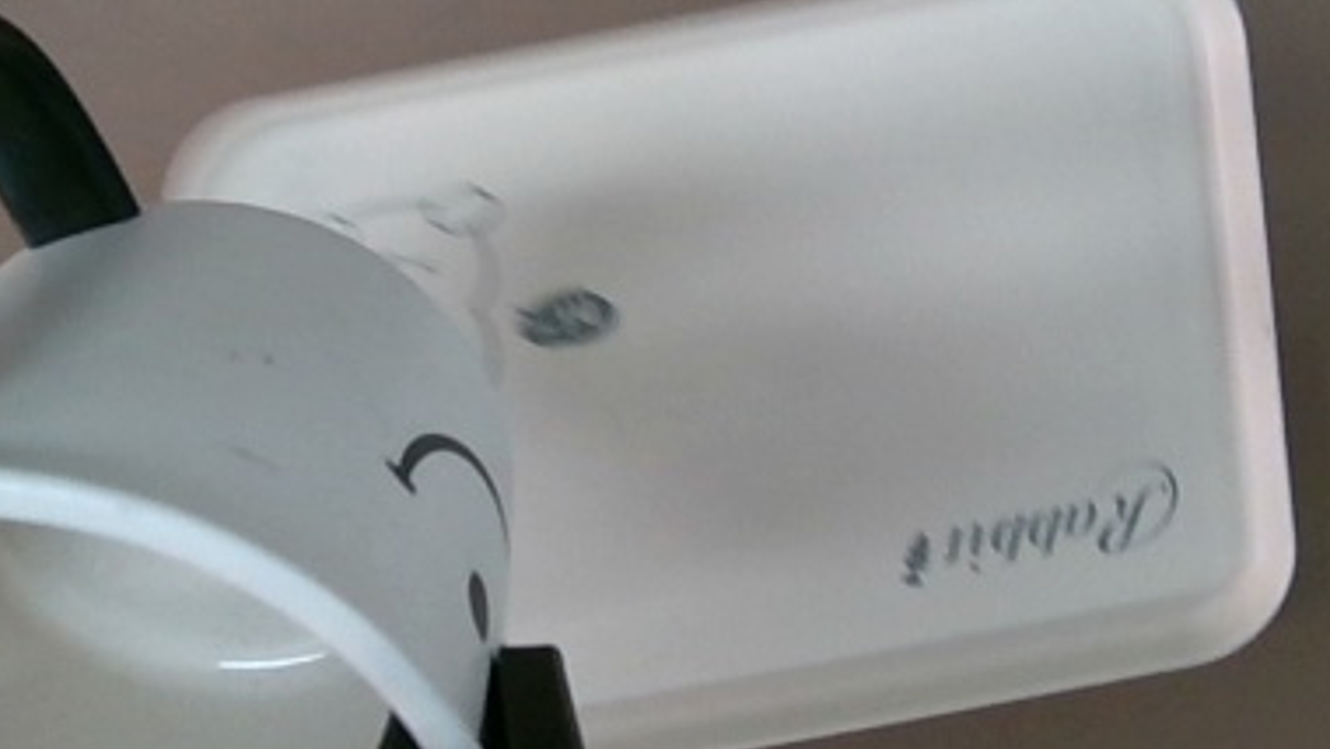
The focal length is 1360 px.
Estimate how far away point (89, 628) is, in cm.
20.6
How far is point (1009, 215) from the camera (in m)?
0.395
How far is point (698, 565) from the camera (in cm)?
41.3
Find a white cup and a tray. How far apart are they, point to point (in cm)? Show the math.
White cup: at (169, 407), depth ≈ 12.6 cm
Tray: at (922, 299), depth ≈ 39.9 cm
Gap across the image ≈ 13.9 cm
Depth gap = 39.9 - 12.6 = 27.3 cm
Straight-line distance = √(gap across the image² + depth gap²) = √(13.9² + 27.3²) = 30.6 cm
